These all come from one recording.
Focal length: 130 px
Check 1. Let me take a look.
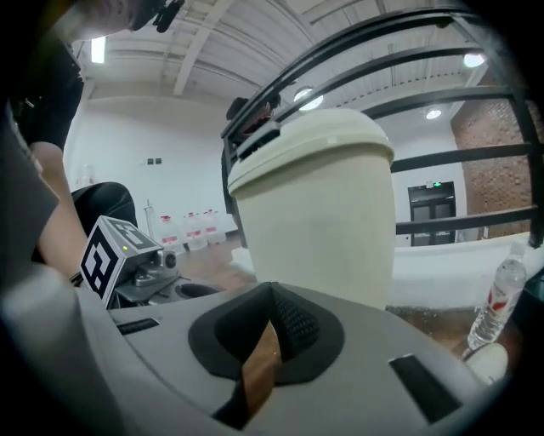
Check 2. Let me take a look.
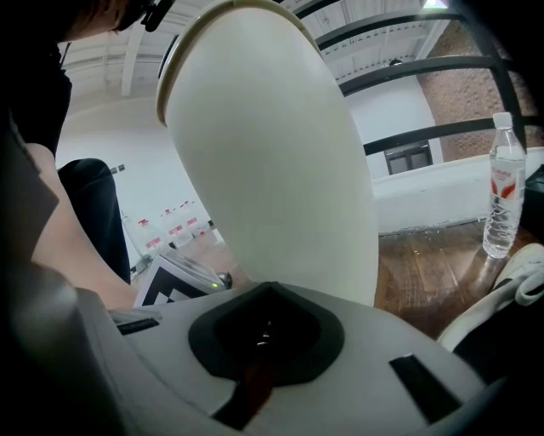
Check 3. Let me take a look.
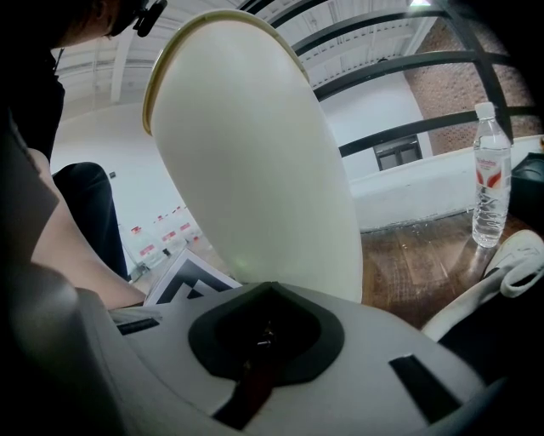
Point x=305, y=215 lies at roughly 0.10m from the camera.
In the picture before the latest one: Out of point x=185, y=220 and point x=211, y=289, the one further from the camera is point x=185, y=220.
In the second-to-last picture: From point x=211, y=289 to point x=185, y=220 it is 2.30m.
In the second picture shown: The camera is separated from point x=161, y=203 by 1.70m.
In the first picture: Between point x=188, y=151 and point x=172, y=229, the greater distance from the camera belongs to point x=188, y=151.
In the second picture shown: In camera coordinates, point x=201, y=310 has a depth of 0.06m.
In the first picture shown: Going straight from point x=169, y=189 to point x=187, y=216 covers 0.56m.
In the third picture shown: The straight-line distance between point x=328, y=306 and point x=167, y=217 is 2.40m.
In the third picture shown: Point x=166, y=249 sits 1.63m from the camera.
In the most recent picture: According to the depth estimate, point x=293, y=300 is 0.07m from the camera.
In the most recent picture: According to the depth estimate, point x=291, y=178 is 0.10m from the camera.
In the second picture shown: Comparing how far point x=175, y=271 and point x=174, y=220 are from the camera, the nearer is point x=175, y=271.
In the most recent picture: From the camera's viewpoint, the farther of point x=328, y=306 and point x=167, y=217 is point x=167, y=217.
